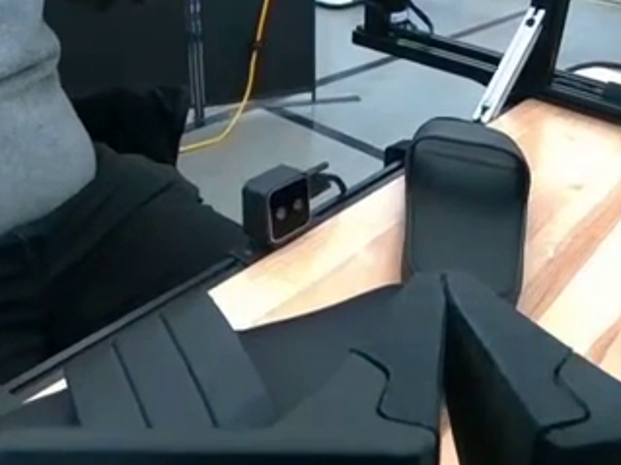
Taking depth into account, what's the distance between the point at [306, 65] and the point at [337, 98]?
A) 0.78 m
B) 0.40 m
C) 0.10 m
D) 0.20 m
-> D) 0.20 m
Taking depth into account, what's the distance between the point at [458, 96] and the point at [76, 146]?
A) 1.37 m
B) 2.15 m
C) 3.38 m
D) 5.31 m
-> B) 2.15 m
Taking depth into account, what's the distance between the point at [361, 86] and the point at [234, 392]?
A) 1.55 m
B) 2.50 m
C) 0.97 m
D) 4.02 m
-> B) 2.50 m
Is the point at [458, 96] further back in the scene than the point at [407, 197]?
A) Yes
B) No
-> A) Yes
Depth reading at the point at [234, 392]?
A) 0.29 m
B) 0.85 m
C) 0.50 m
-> A) 0.29 m
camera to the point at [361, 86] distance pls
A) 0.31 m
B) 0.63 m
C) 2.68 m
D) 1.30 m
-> C) 2.68 m
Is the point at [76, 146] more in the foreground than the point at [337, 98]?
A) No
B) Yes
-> B) Yes
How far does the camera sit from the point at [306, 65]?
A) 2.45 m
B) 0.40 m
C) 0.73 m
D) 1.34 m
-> A) 2.45 m
